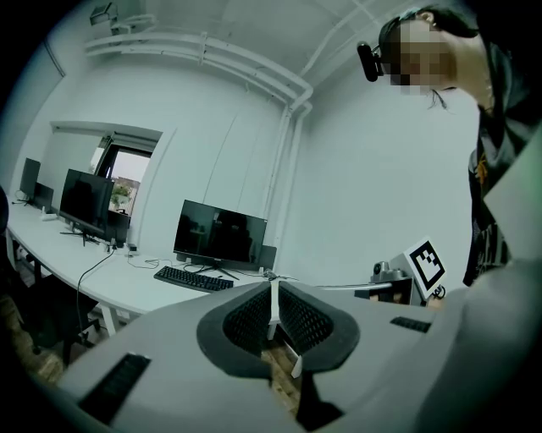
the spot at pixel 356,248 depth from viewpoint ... 74.4 cm
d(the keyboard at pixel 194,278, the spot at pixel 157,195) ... 76.7 cm
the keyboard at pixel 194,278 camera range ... 61.6 cm
